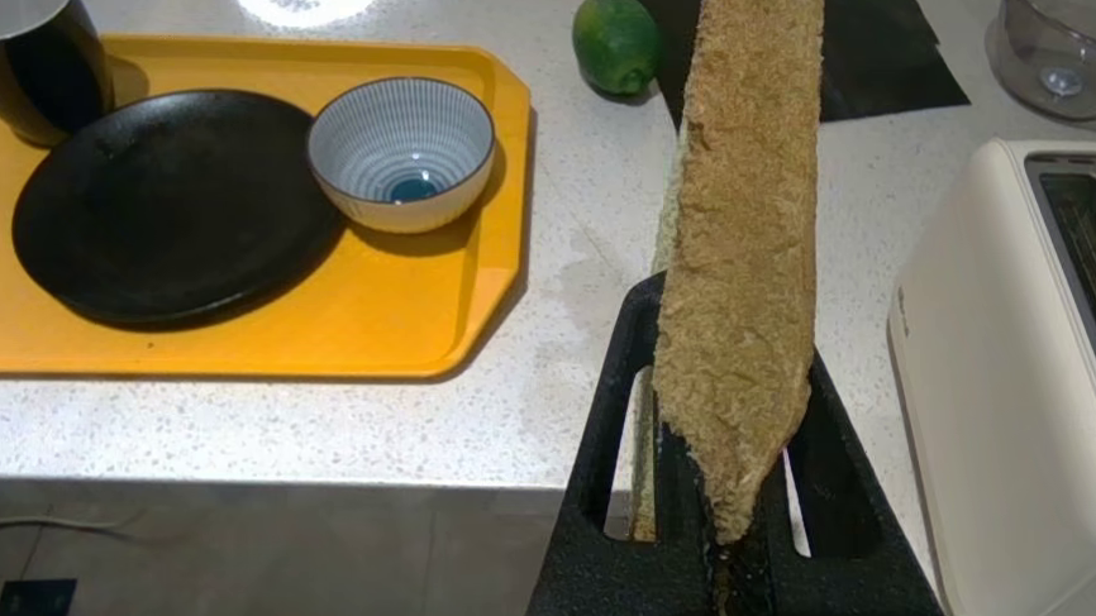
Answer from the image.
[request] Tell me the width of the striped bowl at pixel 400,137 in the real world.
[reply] About 11.2 cm.
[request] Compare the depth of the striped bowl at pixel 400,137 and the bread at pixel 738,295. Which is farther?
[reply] The striped bowl is the more distant one.
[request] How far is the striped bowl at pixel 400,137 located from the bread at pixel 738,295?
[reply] I get 51.1 cm.
